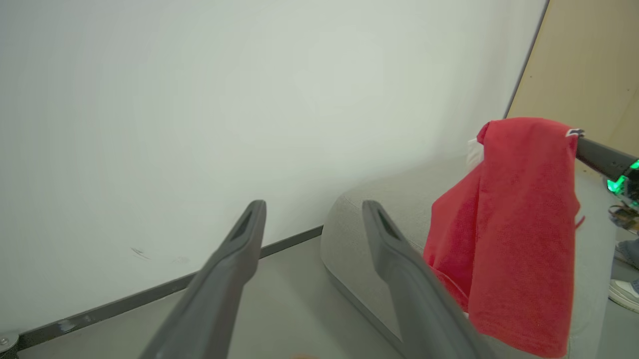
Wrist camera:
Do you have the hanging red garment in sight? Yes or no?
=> yes
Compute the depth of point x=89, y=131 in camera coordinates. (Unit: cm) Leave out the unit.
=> 48.9
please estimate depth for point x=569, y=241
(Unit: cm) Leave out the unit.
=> 22.0
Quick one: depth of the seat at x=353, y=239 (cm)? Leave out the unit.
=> 62.1
